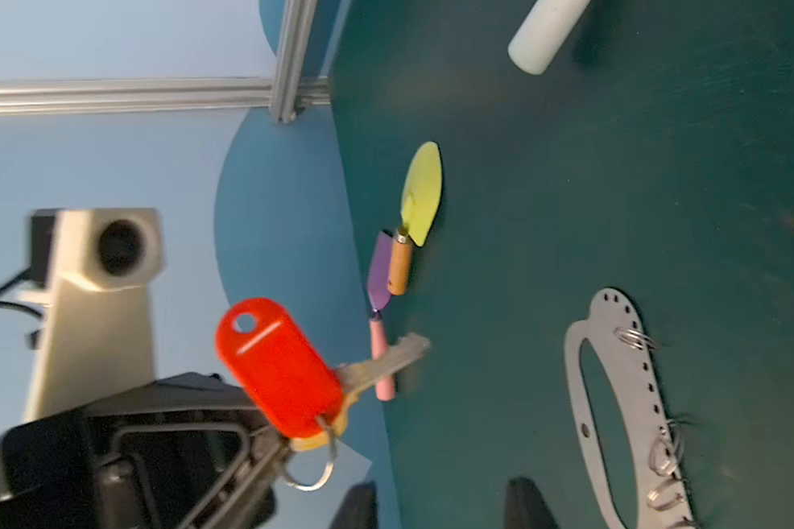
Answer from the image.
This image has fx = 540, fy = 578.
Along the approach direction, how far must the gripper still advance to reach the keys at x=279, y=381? Still 65 millimetres.
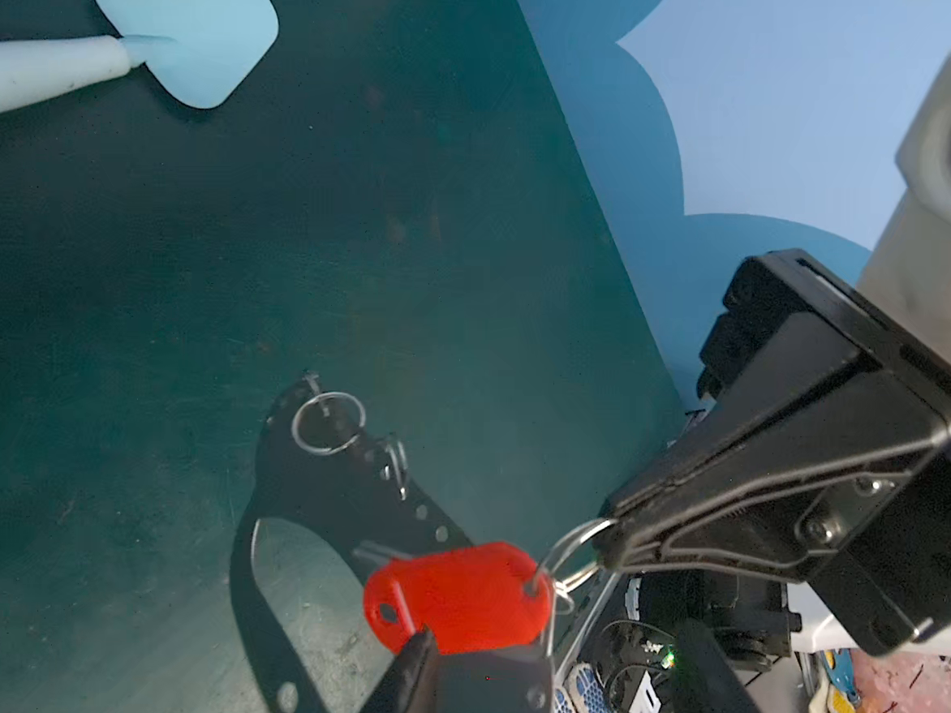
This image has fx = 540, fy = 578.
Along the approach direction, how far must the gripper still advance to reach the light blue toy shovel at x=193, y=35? Still 284 millimetres.
